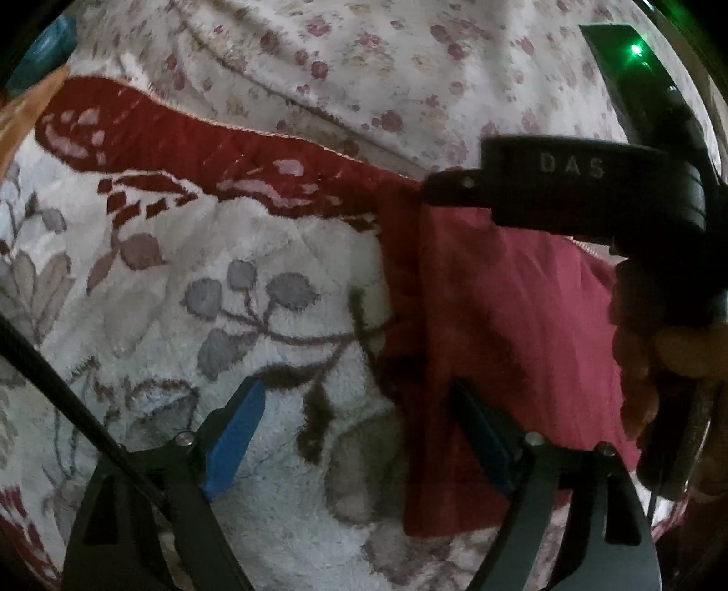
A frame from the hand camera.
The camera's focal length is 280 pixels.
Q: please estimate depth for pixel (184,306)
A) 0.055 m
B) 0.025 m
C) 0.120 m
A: C
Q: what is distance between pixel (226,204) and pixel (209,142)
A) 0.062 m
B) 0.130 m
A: B
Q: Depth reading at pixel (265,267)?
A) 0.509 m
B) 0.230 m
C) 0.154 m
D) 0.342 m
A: C
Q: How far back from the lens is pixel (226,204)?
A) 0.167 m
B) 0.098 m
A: A
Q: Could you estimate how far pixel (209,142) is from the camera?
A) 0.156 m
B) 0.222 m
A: B
